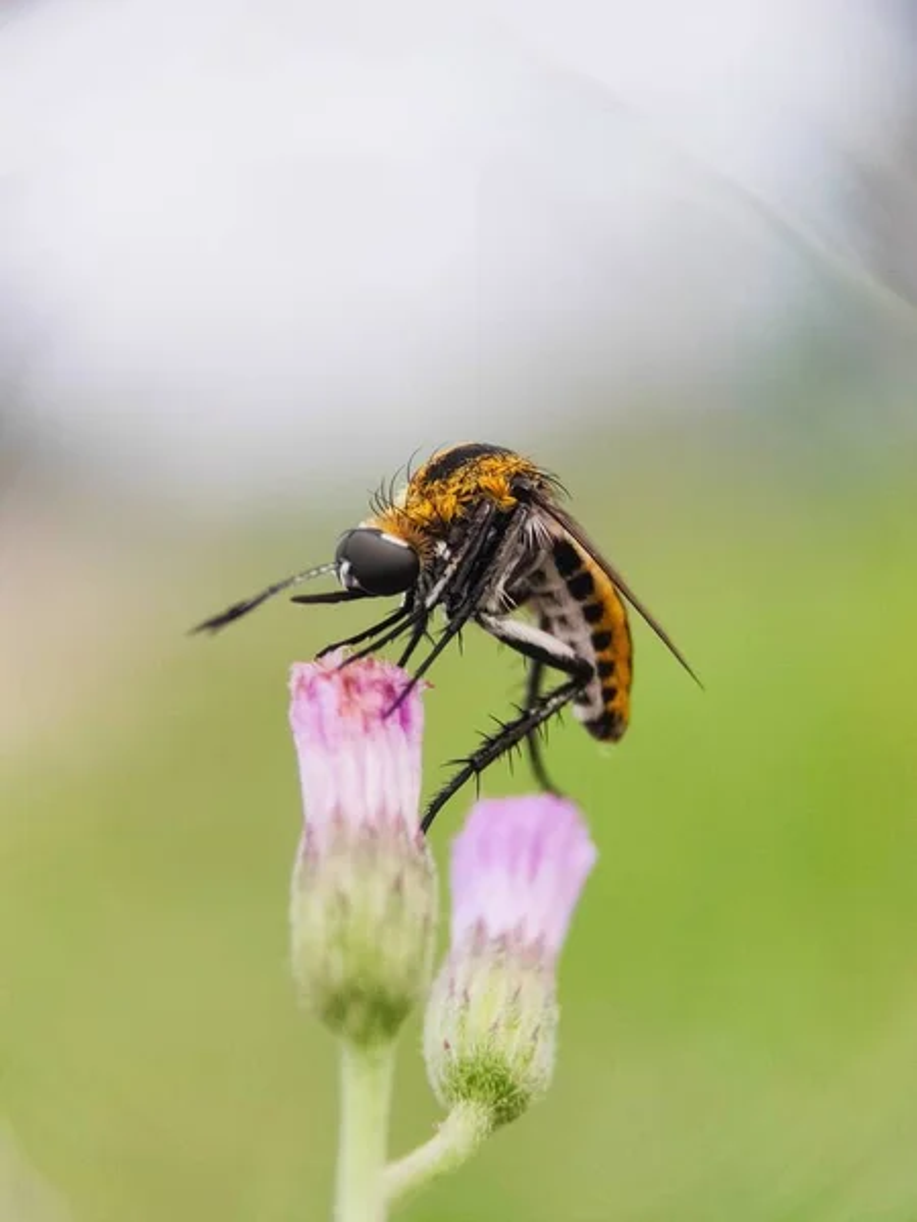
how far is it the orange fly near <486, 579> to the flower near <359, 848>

13 millimeters

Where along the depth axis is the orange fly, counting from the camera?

62 millimeters

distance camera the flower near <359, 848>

51 millimeters

